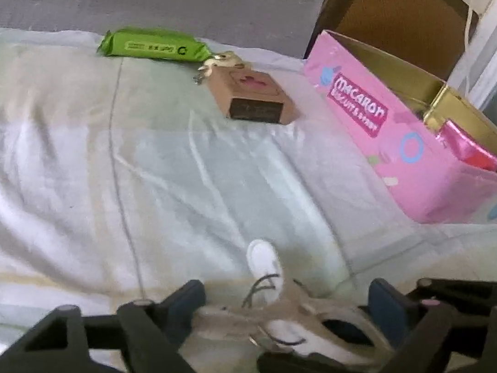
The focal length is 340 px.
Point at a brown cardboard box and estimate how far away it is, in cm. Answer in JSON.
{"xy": [254, 98], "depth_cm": 28.9}
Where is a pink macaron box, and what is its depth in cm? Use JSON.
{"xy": [422, 139], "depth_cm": 27.8}
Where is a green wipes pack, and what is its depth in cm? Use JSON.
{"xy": [153, 45], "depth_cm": 29.7}
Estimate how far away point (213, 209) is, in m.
0.200
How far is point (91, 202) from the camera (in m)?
0.166
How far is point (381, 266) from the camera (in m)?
0.220
